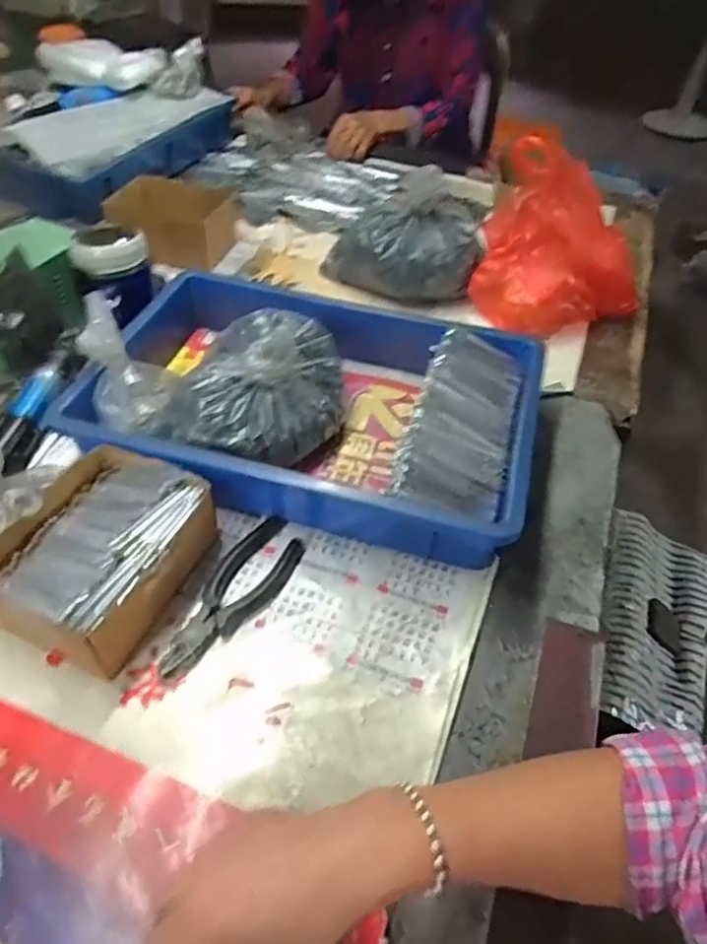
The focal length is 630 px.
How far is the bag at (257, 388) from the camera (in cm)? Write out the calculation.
Edges: (169, 407), (346, 407)
Physical span across the view ≈ 17.9 cm
Span in pixels = 346 - 169 = 177 px
Depth = focal length * physical span / span in pixels = 630 * 17.9 / 177 = 63.7 cm
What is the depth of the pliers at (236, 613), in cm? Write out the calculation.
Edges: (158, 676), (297, 538)
Physical span across the view ≈ 16.6 cm
Span in pixels = sqrt((297 - 158)^2 + (676 - 538)^2) = 196 px
Depth = focal length * physical span / span in pixels = 630 * 16.6 / 196 = 53.4 cm
